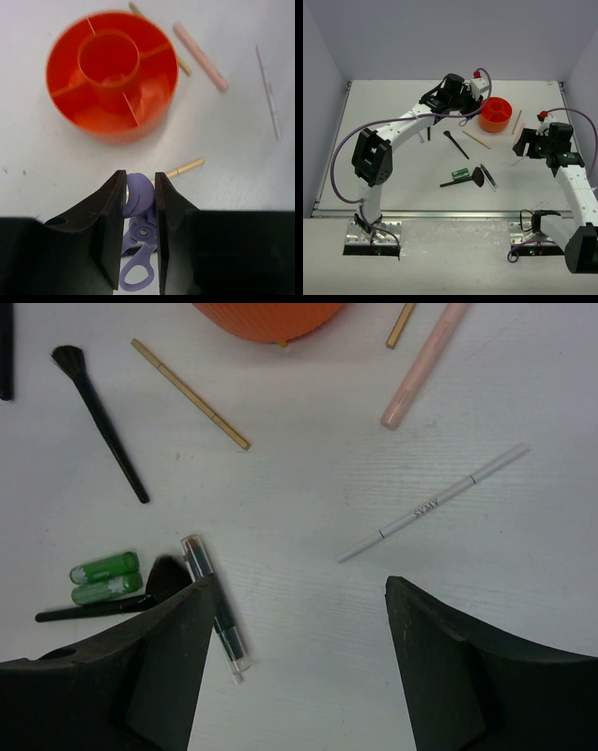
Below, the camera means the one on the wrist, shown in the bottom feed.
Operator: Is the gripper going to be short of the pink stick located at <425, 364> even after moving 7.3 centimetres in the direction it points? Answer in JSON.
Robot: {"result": true}
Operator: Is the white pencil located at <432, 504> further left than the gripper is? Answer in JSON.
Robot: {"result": false}
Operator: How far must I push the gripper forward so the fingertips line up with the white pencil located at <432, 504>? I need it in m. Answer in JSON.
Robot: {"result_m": 0.10}
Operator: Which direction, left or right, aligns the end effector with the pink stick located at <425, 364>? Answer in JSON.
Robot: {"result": "right"}
